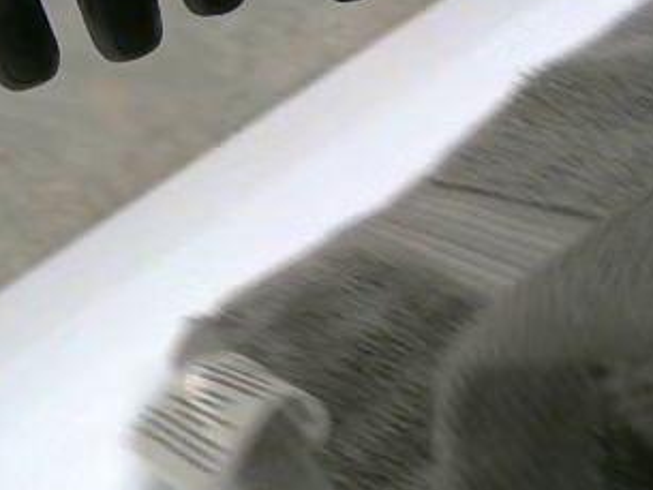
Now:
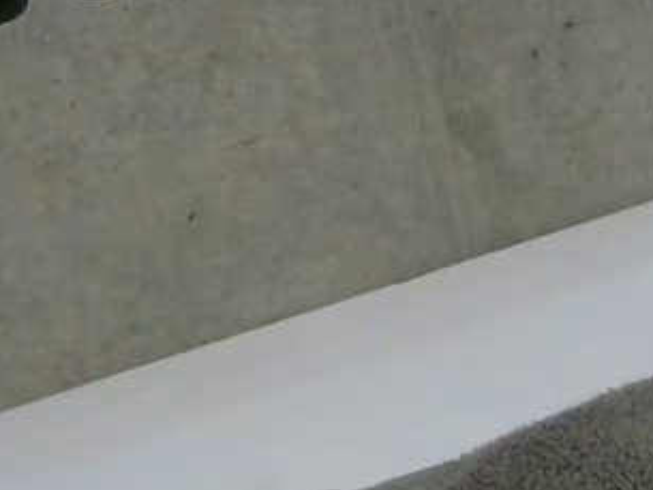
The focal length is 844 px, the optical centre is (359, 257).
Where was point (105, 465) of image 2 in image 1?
[189, 261]
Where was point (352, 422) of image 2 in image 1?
[470, 121]
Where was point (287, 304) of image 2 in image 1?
[319, 60]
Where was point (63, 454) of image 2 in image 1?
[131, 270]
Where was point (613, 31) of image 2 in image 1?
out of view
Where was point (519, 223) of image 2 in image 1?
out of view
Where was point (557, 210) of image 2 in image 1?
out of view
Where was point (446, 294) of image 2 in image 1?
out of view
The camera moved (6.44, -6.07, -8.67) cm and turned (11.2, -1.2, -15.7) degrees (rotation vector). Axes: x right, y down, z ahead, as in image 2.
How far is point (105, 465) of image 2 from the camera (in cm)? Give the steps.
In image 1: (189, 261)
Lens distortion: small
Without the rotation = (189, 261) rotated by (-11.2, 1.2, 15.7) degrees = (187, 381)
Disparity in y = 381 - 465 = -84 px
Pixels from centre = 381 - 257 = 124 px
Depth = (focal length * move down - pixels from centre * move ahead) / disparity = (844 * (-6.07) - 124 * (-8.67)) / (-84) = (-5123.08 - (-1075.08)) / (-84) = -4048 / (-84) = 48.2 cm
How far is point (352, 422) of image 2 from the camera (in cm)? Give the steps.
In image 1: (470, 121)
Lens distortion: small
Without the rotation = (470, 121) rotated by (-11.2, 1.2, 15.7) degrees = (497, 322)
Disparity in x = 497 - 352 = 145 px
Pixels from centre = 497 - 359 = 138 px
Depth = (focal length * move right - pixels from centre * move ahead) / disparity = (844 * 6.44 - 138 * (-8.67)) / 145 = (5435.36 - (-1196.46)) / 145 = 6631.82 / 145 = 45.7 cm
